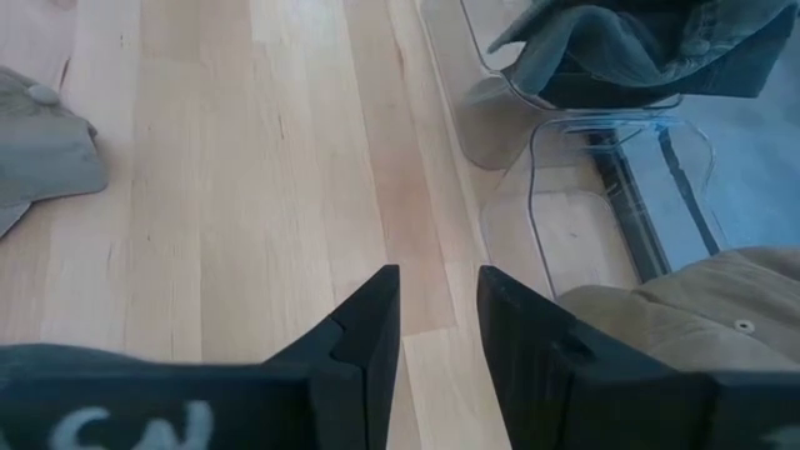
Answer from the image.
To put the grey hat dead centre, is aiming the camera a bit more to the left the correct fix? Yes
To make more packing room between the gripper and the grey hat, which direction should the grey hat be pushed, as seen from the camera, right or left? Left
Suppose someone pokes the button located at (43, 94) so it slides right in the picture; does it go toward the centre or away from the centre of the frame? Toward the centre
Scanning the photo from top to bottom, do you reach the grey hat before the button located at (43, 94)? No
